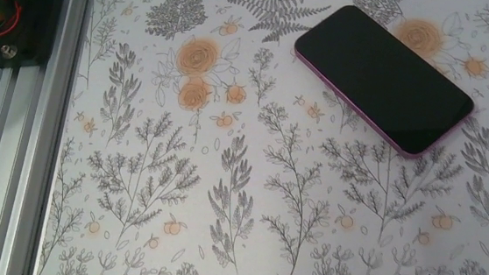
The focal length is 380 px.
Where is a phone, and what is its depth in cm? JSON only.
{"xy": [405, 98], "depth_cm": 29.5}
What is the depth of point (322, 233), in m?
0.279
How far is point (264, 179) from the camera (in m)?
0.300
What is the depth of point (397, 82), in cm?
30.1
